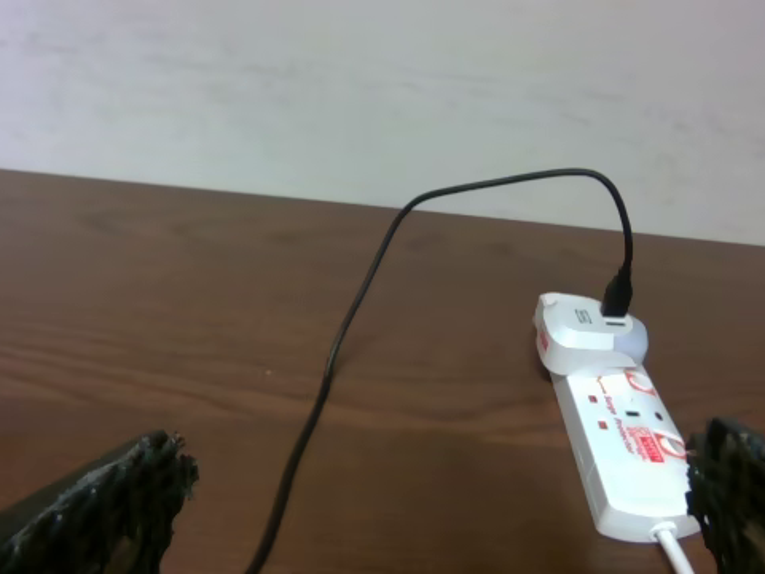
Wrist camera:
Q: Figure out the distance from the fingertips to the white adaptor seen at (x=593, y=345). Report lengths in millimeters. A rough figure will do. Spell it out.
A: two hundred fifty-seven millimetres
